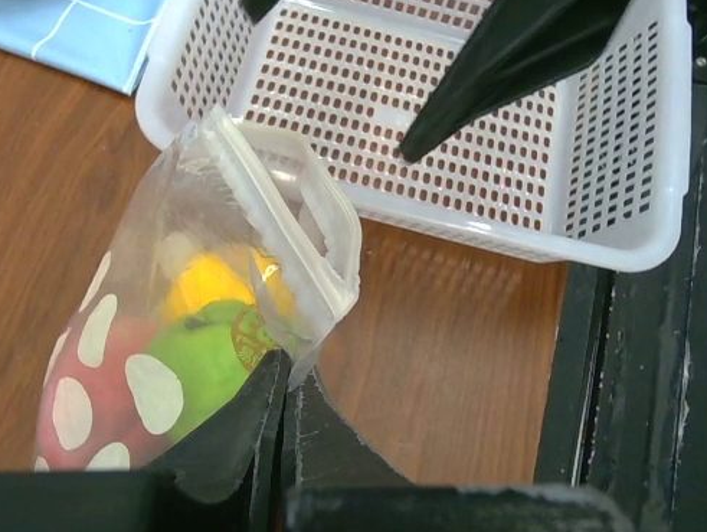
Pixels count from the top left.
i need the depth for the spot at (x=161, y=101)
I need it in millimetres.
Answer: The distance from the camera to the spot at (x=161, y=101) is 344 mm.
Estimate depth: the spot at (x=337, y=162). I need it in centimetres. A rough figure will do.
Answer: From where the picture was taken, the spot at (x=337, y=162) is about 45 cm away.
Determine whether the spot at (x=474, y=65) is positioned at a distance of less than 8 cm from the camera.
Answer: no
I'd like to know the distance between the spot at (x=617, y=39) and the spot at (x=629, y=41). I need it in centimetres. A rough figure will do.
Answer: Taking depth into account, the spot at (x=617, y=39) and the spot at (x=629, y=41) are 2 cm apart.
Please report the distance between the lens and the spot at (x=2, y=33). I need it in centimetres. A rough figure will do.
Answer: The spot at (x=2, y=33) appears at a camera distance of 45 cm.
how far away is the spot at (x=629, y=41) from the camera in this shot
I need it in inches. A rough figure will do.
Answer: In camera coordinates, the spot at (x=629, y=41) has a depth of 18 in.
